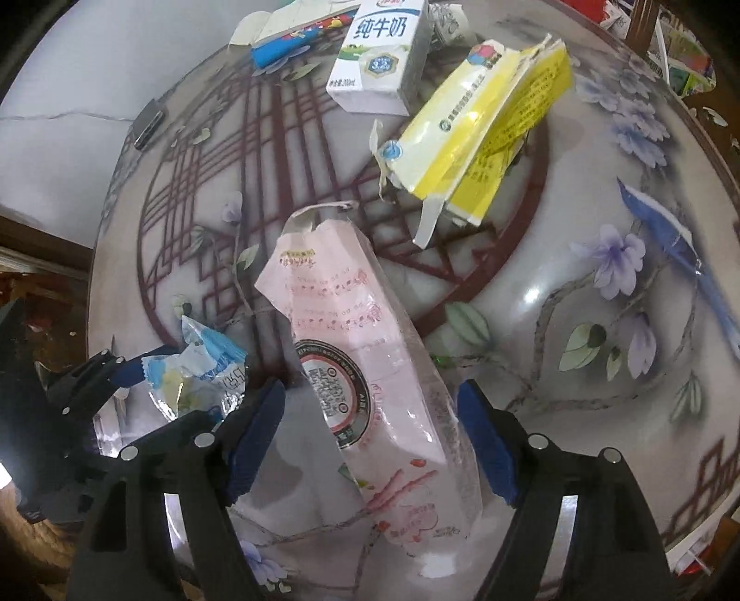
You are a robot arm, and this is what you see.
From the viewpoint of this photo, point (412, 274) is 14.4 cm away.
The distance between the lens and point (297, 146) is 18.3 cm.
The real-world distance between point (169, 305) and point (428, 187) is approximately 22.1 cm.
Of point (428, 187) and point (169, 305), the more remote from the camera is point (169, 305).
